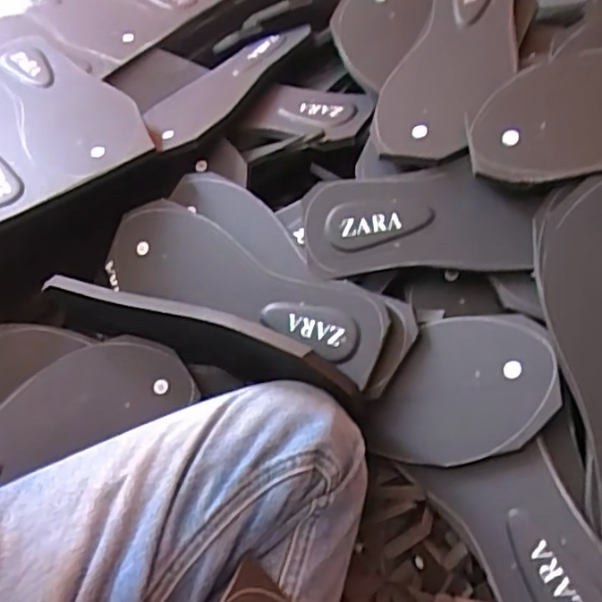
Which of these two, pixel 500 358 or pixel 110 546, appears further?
pixel 500 358

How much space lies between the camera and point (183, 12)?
28.10 inches

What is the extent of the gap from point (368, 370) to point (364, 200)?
0.128 metres

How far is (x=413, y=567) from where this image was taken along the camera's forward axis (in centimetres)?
43.4

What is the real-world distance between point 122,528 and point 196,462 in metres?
0.053

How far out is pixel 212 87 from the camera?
0.624m

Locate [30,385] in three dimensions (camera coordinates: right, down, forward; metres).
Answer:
(-0.209, 0.066, 0.489)

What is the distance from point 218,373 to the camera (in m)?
0.488

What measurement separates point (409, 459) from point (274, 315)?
0.478 ft

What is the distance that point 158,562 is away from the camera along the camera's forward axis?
1.107 ft

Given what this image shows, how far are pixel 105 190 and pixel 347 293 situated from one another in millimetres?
216

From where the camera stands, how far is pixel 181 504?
351 mm

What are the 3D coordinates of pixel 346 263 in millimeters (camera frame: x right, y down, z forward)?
(34, -28, 469)

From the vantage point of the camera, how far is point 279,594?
0.350 metres

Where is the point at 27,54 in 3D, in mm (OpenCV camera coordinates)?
(-278, -251, 642)

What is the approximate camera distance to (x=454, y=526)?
0.418m

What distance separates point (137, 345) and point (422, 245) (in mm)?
232

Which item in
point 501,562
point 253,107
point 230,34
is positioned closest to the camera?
point 501,562

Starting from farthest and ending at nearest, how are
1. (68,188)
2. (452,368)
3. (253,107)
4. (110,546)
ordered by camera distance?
1. (253,107)
2. (68,188)
3. (452,368)
4. (110,546)

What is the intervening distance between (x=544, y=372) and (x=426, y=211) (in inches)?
5.51

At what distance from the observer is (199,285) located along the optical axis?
0.514m

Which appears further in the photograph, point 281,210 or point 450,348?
point 281,210
